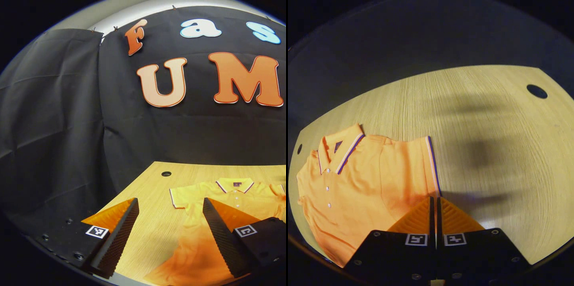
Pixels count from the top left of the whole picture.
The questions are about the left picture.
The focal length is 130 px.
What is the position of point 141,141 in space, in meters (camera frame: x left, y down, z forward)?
(0.010, -0.008, 0.851)

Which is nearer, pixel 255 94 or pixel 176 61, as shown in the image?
pixel 255 94

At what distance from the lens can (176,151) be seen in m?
0.773

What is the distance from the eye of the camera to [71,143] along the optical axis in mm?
692

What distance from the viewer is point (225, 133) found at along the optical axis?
0.560 meters

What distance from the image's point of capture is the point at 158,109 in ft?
2.401

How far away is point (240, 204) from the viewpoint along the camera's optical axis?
1.012 ft

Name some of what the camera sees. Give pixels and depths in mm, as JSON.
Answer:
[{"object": "table", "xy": [153, 222], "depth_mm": 348}, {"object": "shirt", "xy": [233, 198], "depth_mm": 349}]

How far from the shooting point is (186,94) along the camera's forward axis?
0.596 metres

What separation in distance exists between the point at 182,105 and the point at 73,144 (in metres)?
0.692

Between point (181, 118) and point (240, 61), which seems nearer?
point (240, 61)

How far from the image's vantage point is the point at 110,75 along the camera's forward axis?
31.74 inches

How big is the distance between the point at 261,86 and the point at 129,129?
0.833 meters

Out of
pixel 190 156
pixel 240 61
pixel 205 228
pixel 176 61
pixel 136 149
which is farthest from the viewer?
pixel 136 149

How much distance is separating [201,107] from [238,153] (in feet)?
1.165

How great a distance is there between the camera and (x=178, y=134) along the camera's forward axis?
722mm

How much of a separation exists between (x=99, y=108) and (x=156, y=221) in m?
0.853

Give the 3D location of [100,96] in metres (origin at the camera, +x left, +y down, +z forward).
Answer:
(0.337, -0.391, 0.875)
